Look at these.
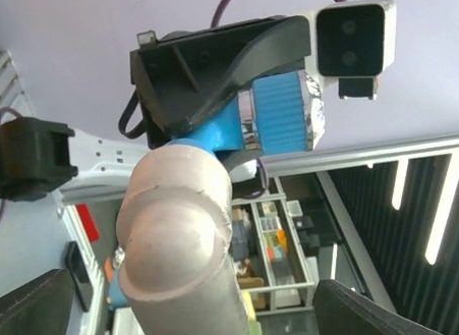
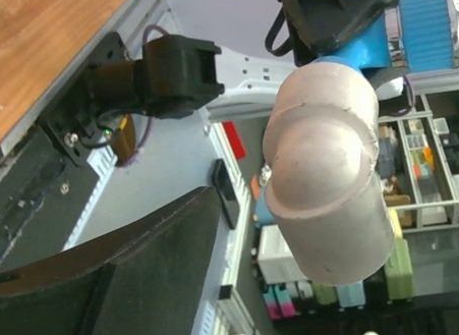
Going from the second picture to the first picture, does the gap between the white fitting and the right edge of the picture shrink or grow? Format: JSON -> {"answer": "grow"}
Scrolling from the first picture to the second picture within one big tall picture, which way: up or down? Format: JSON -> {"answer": "down"}
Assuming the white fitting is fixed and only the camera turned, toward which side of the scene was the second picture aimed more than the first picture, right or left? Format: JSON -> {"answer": "left"}
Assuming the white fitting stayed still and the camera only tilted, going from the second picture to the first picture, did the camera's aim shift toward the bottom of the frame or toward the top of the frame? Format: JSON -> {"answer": "toward the top of the frame"}
